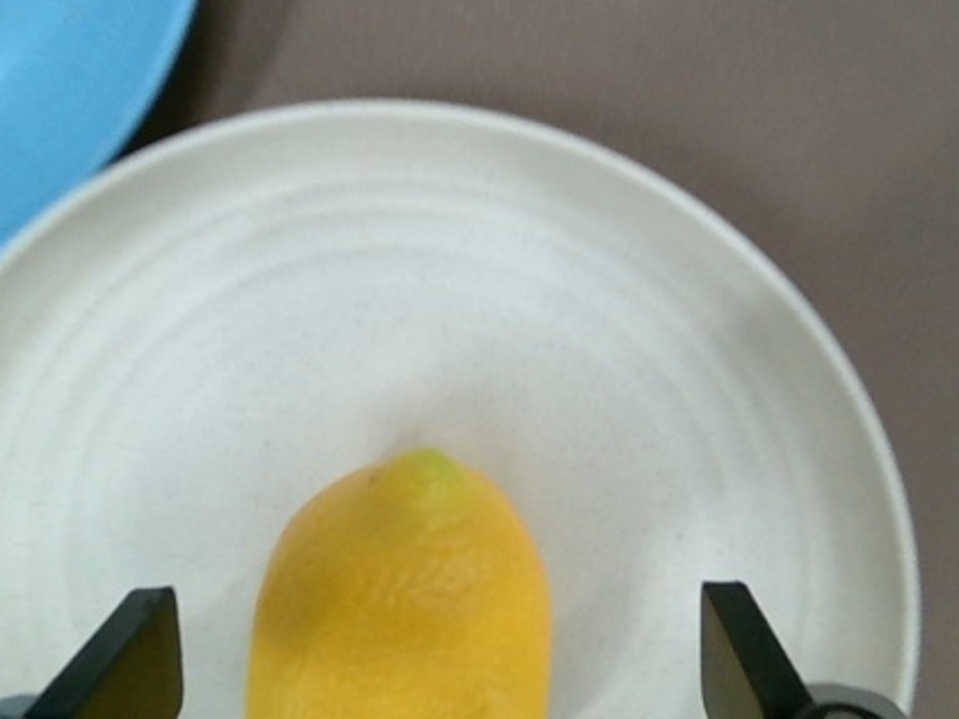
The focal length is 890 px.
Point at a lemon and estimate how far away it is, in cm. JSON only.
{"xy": [400, 637], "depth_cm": 16.1}
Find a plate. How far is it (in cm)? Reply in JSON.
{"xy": [448, 275], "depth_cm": 19.8}
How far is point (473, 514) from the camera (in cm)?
17.6
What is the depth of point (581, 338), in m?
0.195
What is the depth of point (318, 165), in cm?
19.1
